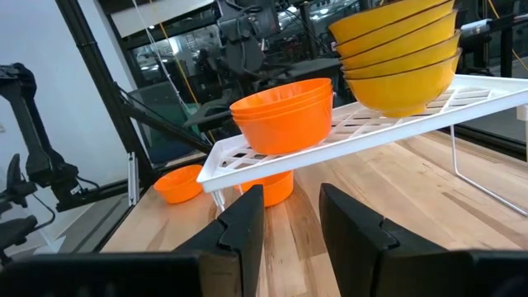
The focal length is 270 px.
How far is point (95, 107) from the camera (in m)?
2.562
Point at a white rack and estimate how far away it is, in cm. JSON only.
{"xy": [488, 101], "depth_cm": 25.7}
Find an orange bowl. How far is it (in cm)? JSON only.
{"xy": [283, 133], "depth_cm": 27.0}
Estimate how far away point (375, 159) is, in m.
0.534
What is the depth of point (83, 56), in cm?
63.3
